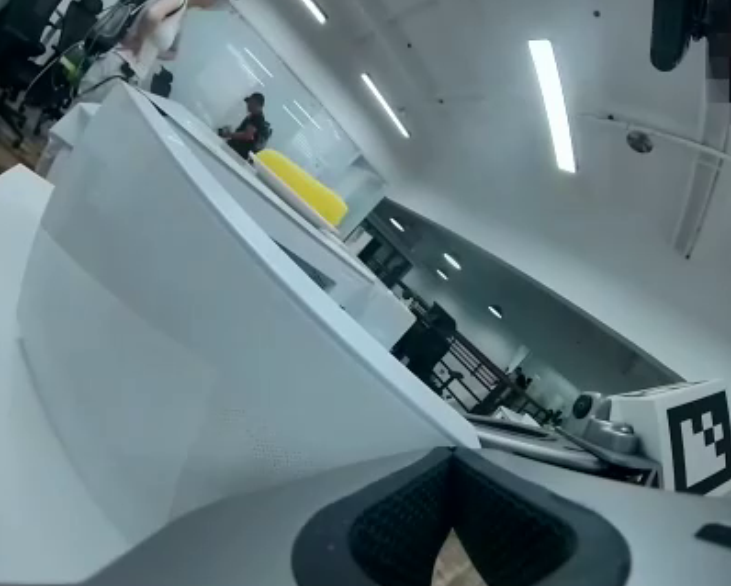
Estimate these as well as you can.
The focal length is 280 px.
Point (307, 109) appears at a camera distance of 457.3 centimetres.
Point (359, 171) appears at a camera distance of 536.3 centimetres.
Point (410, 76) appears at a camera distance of 400.3 centimetres.
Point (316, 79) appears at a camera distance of 432.5 centimetres.
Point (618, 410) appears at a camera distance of 11.2 centimetres.
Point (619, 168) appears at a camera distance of 204.6 centimetres.
